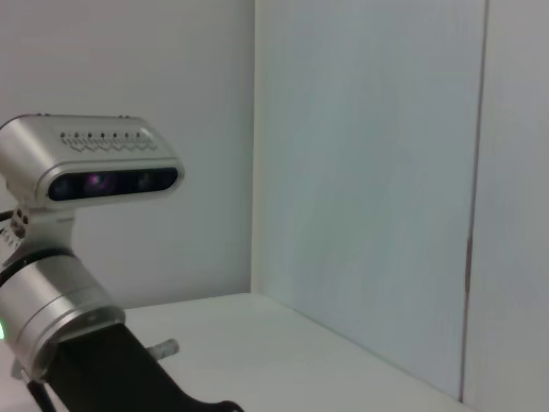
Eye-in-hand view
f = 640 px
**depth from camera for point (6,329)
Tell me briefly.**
14.0 in or so.

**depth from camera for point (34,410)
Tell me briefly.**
21.6 in or so.

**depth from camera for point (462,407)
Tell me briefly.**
22.9 in or so.

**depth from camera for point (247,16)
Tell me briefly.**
32.9 in or so.

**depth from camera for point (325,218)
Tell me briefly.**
29.3 in or so.

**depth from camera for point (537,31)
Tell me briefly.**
19.1 in or so.

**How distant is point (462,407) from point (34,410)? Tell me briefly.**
approx 14.8 in

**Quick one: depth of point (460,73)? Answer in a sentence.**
It's roughly 21.9 in from the lens.

